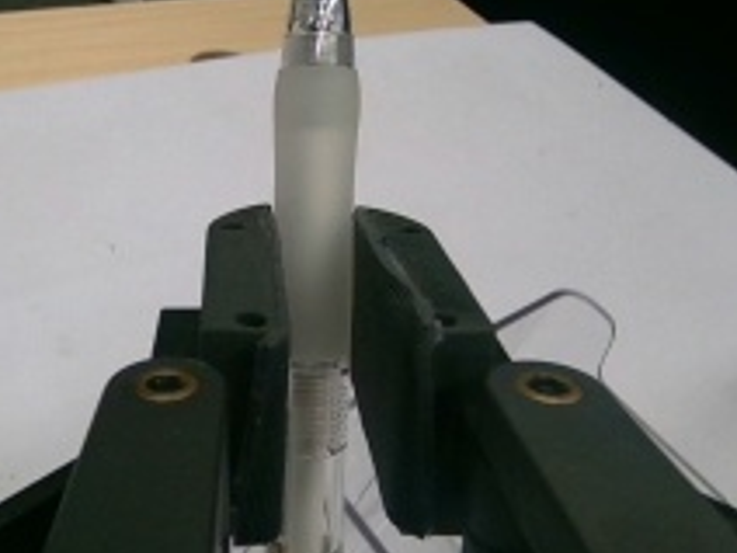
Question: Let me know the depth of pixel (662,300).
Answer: roughly 0.378 metres

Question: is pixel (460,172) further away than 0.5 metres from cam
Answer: nope

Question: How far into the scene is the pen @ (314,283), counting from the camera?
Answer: roughly 0.102 metres

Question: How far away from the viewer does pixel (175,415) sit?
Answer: roughly 0.067 metres

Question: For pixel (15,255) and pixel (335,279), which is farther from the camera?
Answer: pixel (15,255)

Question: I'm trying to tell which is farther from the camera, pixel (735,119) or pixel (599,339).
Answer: pixel (735,119)

